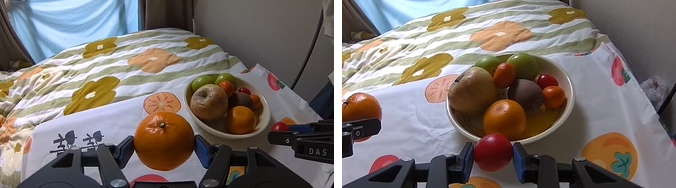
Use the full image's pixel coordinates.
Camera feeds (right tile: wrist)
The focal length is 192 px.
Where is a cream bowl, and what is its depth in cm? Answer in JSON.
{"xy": [567, 108], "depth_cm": 24.9}
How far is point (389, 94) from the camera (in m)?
0.399
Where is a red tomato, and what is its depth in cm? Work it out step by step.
Position in the image: (493, 155)
Endpoints: (479, 166), (507, 138)
Size in pixels = √((507 - 479)² + (166 - 138)²) = 40 px
Actual size ≈ 3.0 cm
Distance = focal length · actual size / size in pixels = 192 · 3.0 / 40 = 14.4 cm
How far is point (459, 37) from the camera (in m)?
0.922
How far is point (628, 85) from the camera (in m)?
0.255
